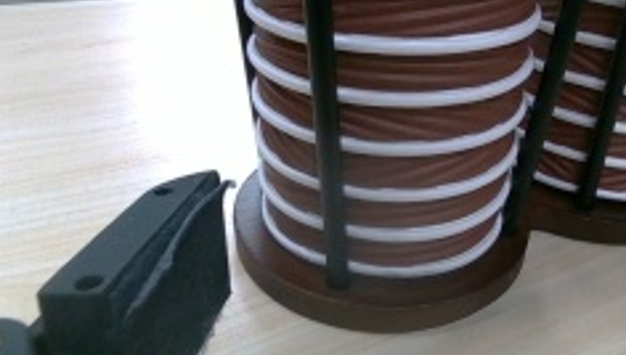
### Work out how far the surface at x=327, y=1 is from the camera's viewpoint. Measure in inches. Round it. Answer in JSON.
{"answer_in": 5}

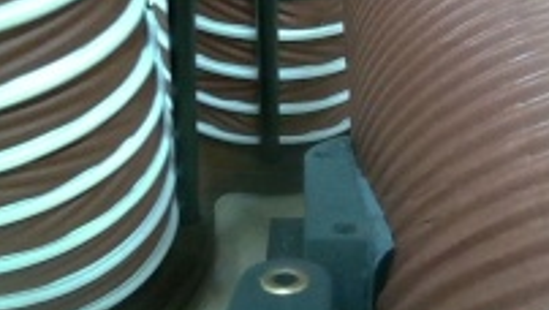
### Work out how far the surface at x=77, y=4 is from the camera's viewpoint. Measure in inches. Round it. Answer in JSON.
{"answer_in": 5}

